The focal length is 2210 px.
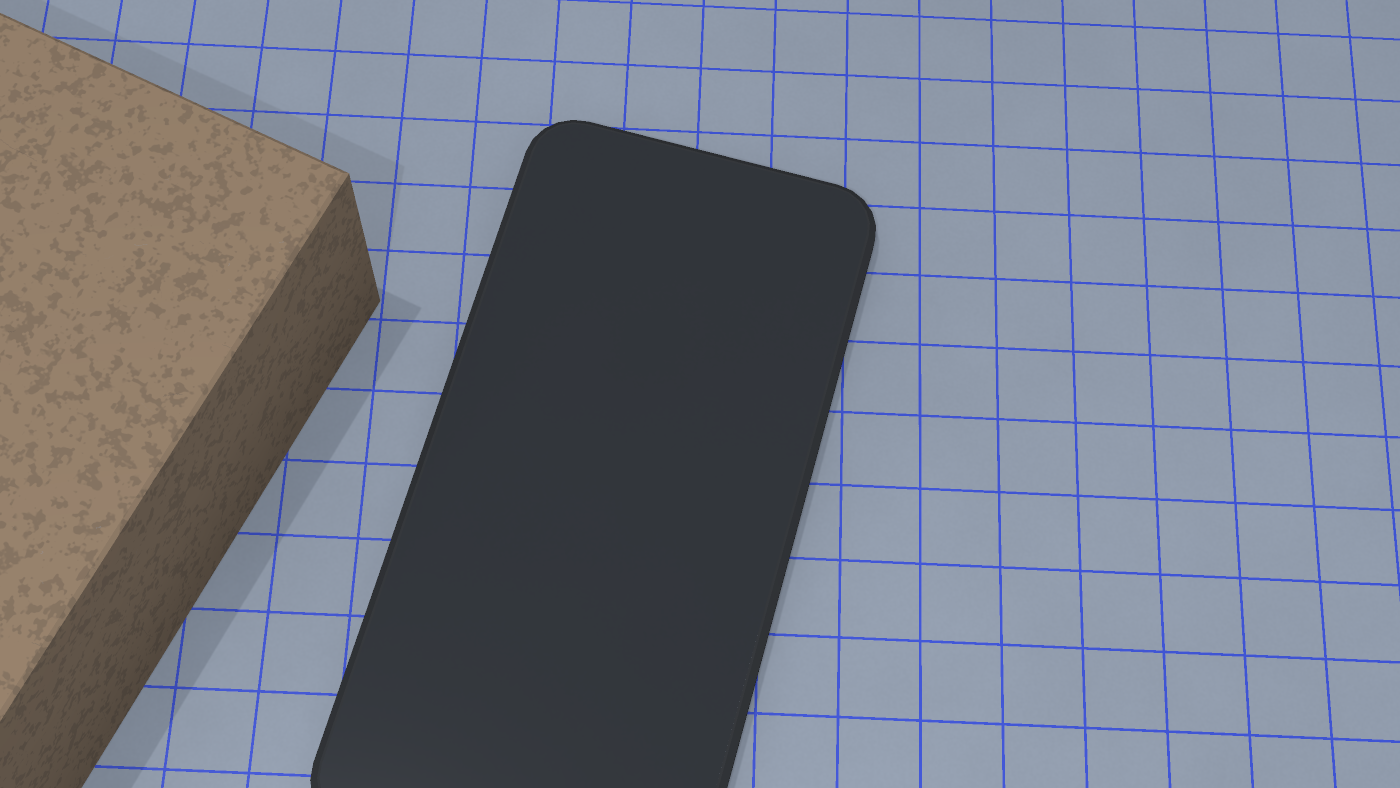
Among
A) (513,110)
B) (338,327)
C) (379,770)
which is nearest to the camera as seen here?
(379,770)

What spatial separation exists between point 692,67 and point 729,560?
4.70 inches

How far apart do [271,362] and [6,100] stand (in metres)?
0.071

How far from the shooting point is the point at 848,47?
497mm

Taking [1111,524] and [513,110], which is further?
[513,110]

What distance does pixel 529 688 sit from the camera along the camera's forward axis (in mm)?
428

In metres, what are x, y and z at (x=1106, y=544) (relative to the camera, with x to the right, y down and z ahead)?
(0.083, 0.031, 0.452)

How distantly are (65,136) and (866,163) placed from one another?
171mm

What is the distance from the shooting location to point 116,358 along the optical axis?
39.9 centimetres

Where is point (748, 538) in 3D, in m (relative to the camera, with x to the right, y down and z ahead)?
(0.010, 0.029, 0.442)

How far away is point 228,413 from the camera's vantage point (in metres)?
0.412

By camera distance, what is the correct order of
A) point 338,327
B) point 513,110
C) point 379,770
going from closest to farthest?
point 379,770 → point 338,327 → point 513,110

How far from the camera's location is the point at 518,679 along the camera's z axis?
429mm

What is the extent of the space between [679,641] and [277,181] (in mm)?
118

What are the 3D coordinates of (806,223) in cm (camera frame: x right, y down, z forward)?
(2.3, -3.6, 47.0)

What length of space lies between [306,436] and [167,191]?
6.6cm

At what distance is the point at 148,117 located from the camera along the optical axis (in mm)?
419

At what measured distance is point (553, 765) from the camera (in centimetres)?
42.3

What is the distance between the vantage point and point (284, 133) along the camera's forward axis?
48.4cm

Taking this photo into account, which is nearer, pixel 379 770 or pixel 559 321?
pixel 379 770

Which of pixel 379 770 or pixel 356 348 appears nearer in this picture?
pixel 379 770

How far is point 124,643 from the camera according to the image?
1.356 ft

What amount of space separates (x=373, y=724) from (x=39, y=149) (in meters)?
0.126
